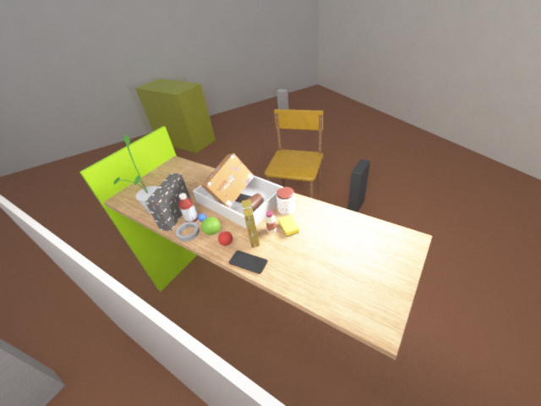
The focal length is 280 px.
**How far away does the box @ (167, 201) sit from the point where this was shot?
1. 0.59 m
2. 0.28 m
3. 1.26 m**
3

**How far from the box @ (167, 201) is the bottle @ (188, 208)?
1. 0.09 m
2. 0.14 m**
1

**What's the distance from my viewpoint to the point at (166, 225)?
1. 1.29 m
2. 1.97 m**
1

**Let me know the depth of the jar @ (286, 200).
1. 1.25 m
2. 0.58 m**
1

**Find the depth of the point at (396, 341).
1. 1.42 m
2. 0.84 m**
2

